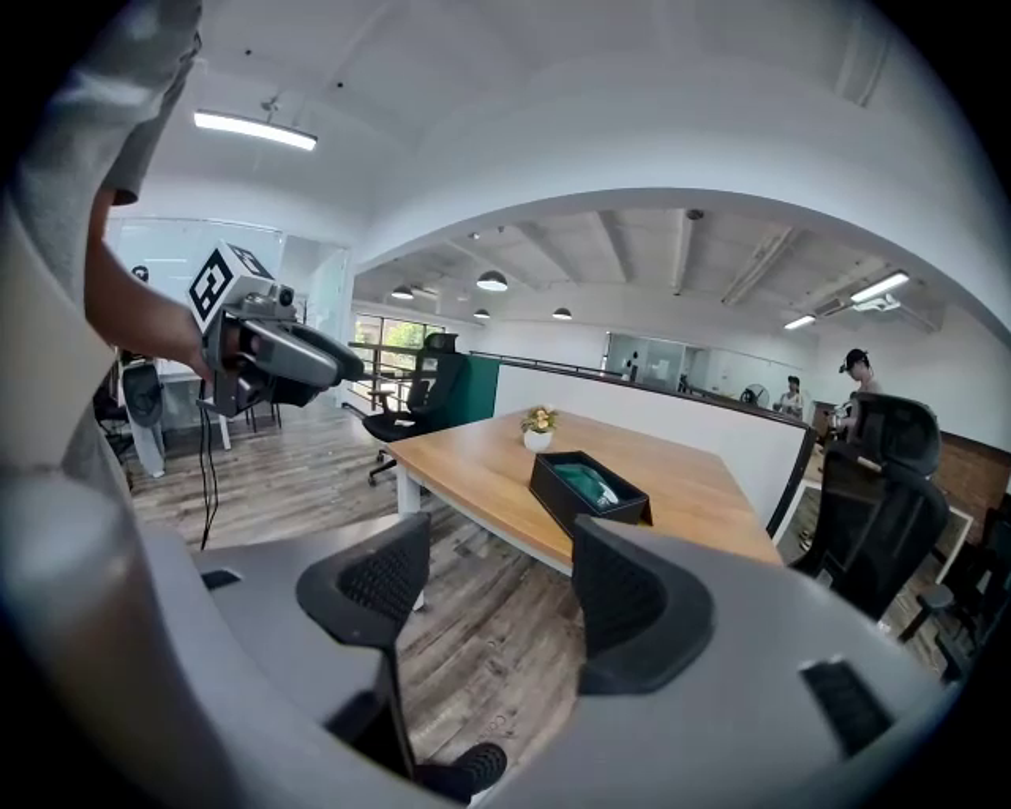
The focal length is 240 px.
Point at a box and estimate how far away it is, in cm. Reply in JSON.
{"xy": [553, 490], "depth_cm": 44.1}
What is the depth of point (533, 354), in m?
6.84
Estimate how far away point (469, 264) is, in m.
5.66
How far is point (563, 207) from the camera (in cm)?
141.2
